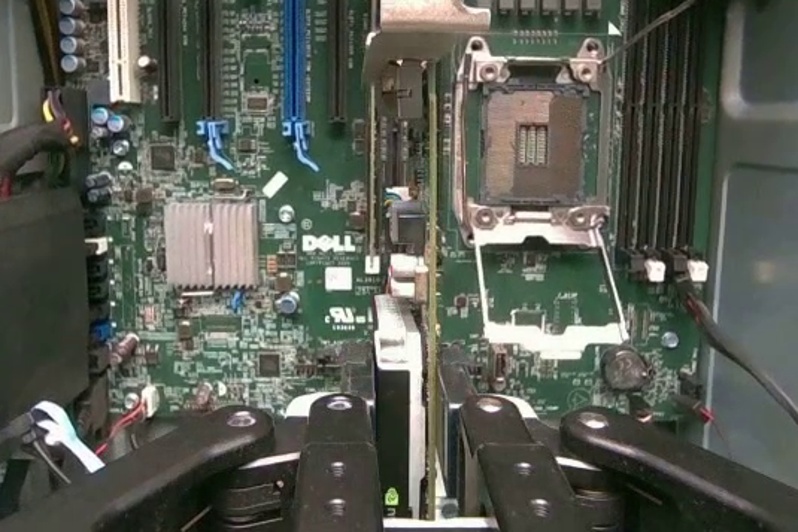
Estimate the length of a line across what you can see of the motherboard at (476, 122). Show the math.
Physical size ≈ 30.3 cm
Opposite edges: (93, 130), (715, 118)
Size in pixels = sqrt((715 - 93)^2 + (130 - 118)^2) = 622 px
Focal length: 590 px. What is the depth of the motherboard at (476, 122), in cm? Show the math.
Distance from the camera = focal length * physical size / size in pixels = 590 * 30.3 / 622 = 28.7 cm
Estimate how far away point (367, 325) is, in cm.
30.0
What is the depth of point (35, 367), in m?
0.234
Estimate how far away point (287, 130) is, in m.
0.279
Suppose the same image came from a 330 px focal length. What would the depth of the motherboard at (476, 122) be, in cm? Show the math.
Distance from the camera = focal length * physical size / size in pixels = 330 * 30.3 / 622 = 16.1 cm
